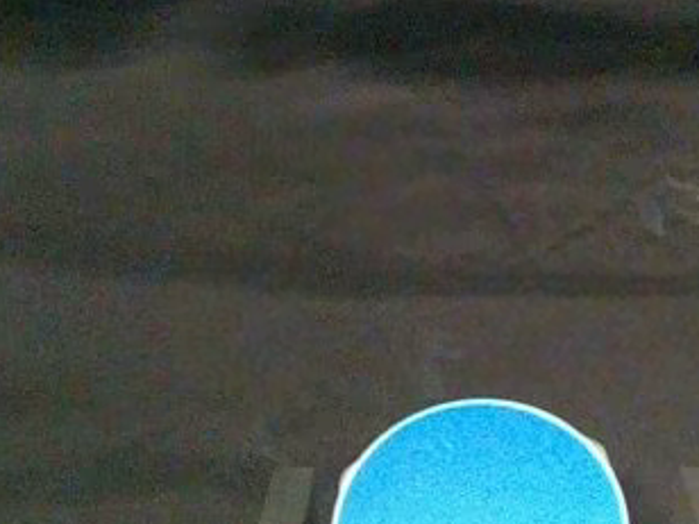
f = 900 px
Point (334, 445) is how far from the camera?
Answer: Around 24.6 centimetres.
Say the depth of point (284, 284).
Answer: It's about 29.2 centimetres away.
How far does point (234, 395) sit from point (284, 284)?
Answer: It comes to 4.4 centimetres.
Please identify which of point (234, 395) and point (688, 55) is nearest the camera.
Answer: Point (234, 395), it seems.
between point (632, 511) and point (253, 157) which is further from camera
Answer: Point (253, 157) is the more distant one.
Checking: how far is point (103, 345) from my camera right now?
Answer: Around 28.6 centimetres.
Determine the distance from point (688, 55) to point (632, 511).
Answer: Best guess: 20.7 centimetres.
